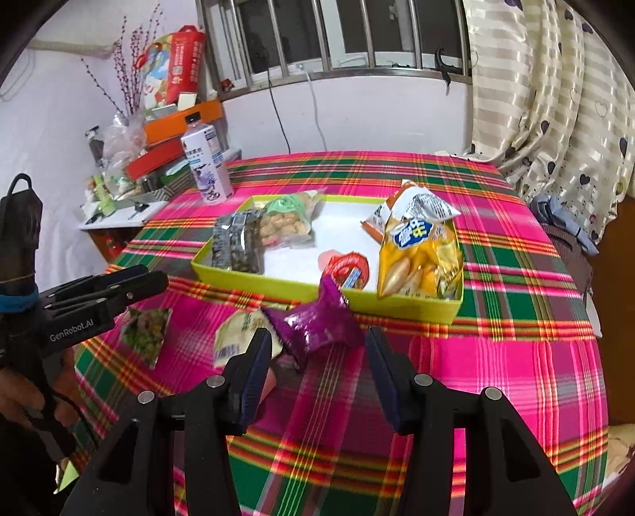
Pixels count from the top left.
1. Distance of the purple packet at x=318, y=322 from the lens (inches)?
The purple packet at x=318, y=322 is at a depth of 6.9 in.
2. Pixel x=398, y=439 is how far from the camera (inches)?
In this image, the depth of pixel x=398, y=439 is roughly 5.3 in.
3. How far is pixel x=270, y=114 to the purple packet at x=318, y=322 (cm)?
Measured in 3D, the distance from pixel x=270, y=114 to the purple packet at x=318, y=322 is 79.4 cm.
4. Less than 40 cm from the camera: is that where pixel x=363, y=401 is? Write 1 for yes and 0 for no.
1
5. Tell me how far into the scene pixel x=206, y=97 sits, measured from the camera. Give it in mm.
The depth of pixel x=206, y=97 is 644 mm.
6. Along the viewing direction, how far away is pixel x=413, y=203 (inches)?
The z-distance from the camera to pixel x=413, y=203 is 8.9 in.
